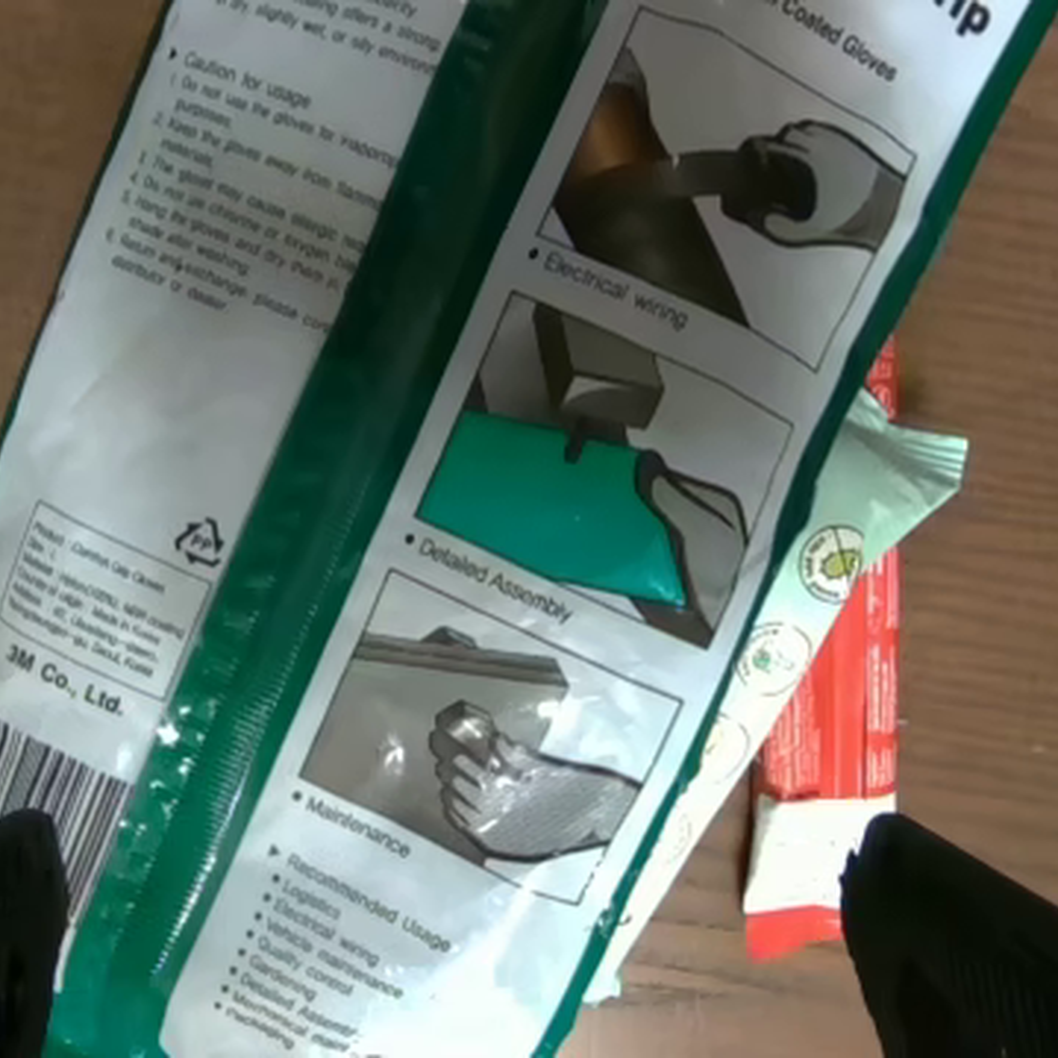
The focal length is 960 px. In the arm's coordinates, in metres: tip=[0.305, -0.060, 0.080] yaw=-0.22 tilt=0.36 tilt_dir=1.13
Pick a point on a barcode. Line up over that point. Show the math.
Barcode: at (1, 774)
Going straight down, the gripper lands at: (412, 704)
Offset right in the picture: about -0.070 m
Offset up in the picture: about -0.017 m
Picture right, in the arm's axes = (cos(yaw), sin(yaw)) = (cos(-0.22), sin(-0.22)) = (0.976, -0.218)
Picture up, in the arm's axes = (-sin(yaw), cos(yaw)) = (0.218, 0.976)
Move = offset right * picture right + offset up * picture up = -0.070 * (0.976, -0.218) + (-0.017) * (0.218, 0.976) = (-0.072, -0.001) m
Target = tip + move = (0.305, -0.060) + (-0.072, -0.001) = (0.233, -0.061) m
Length of the move = sqrt((-0.072)^2 + (-0.001)^2) = 0.072 m
Already lined up (within 0.02 m)? 0.072 >= 0.02, so no
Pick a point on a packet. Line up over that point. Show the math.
Packet: at (894, 468)
Going straight down, the gripper lands at: (412, 704)
Offset right in the picture: about 0.083 m
Offset up in the picture: about 0.038 m
Picture right, in the arm's axes = (cos(yaw), sin(yaw)) = (cos(-0.22), sin(-0.22)) = (0.976, -0.218)
Picture up, in the arm's axes = (-sin(yaw), cos(yaw)) = (0.218, 0.976)
Move = offset right * picture right + offset up * picture up = 0.083 * (0.976, -0.218) + 0.038 * (0.218, 0.976) = (0.089, 0.019) m
Target = tip + move = (0.305, -0.060) + (0.089, 0.019) = (0.394, -0.041) m
Length of the move = sqrt(0.089^2 + 0.019^2) = 0.091 m
Already lined up (within 0.02 m)? 0.091 >= 0.02, so no
